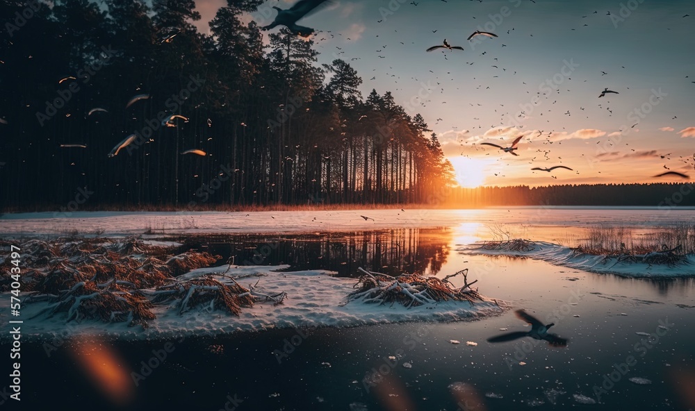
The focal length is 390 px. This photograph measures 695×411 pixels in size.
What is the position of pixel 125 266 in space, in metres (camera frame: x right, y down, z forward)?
(-4.93, 1.36, 8.70)

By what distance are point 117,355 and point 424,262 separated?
28.8 ft

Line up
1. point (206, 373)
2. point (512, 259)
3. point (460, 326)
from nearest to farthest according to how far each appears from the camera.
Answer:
point (206, 373) → point (460, 326) → point (512, 259)

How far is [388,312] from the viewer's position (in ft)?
22.3

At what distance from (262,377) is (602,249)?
545 inches

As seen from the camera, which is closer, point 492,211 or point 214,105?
point 214,105

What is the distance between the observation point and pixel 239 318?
6332mm

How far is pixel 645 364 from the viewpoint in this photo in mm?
4602

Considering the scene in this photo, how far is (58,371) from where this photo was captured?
4.40m

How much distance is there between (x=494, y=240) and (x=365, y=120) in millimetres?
38168

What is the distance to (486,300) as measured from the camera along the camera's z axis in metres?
7.39

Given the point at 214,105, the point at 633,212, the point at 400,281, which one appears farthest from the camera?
the point at 633,212

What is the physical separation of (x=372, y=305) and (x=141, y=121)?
108ft

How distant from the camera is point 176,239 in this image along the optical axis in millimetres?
17281

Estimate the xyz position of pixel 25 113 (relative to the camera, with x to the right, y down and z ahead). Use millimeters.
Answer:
(-25653, -7333, 31203)

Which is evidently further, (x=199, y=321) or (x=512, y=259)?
(x=512, y=259)

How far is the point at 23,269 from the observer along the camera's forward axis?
9242 millimetres

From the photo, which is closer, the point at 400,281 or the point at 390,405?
the point at 390,405

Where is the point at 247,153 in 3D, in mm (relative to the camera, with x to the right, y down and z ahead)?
(-10717, -5525, 41812)

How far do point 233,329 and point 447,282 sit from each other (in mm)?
4237

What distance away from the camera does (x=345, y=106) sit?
4988 centimetres

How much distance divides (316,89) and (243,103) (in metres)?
12.4

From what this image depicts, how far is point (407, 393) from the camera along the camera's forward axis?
387 centimetres
